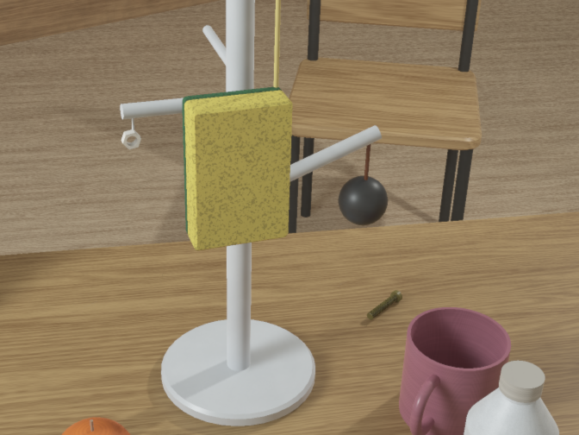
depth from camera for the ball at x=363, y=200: 83.8 centimeters
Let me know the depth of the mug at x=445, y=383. 80.8 centimeters
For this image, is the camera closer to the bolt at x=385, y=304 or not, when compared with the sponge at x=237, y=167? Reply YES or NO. NO
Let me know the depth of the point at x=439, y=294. 103.4 centimeters
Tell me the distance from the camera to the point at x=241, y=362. 88.9 centimeters
